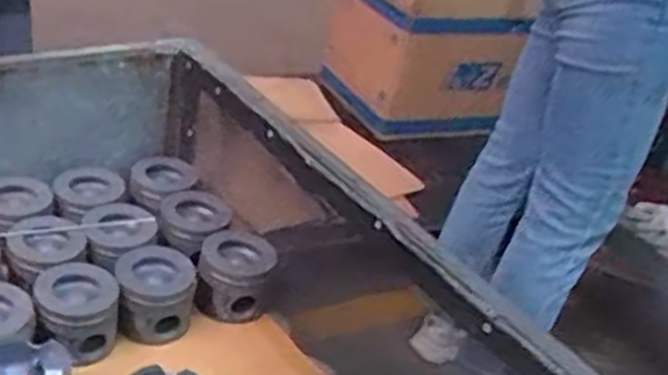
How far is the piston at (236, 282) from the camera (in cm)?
98.6
